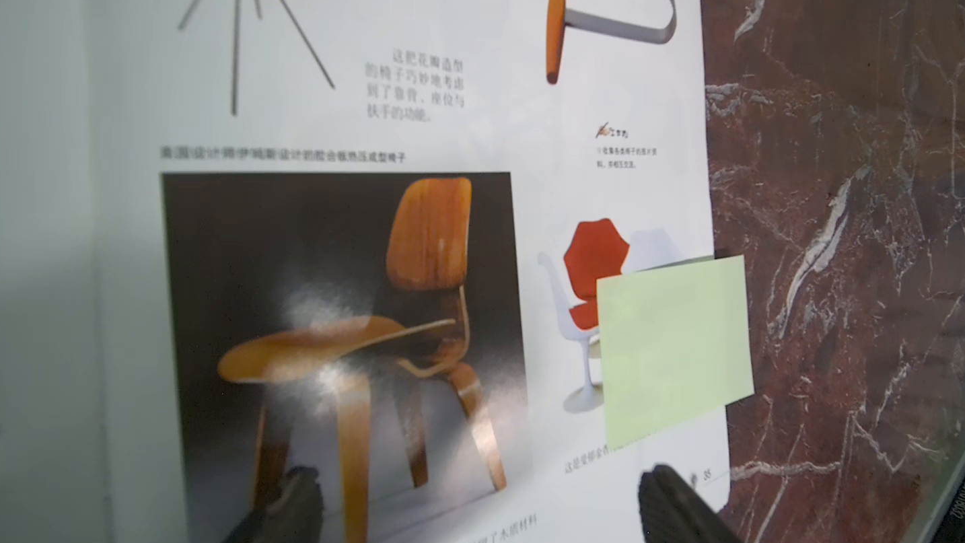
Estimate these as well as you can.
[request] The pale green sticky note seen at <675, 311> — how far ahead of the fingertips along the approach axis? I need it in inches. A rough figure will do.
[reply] 3 inches
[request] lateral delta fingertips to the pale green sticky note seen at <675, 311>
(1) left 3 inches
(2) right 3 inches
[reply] 2
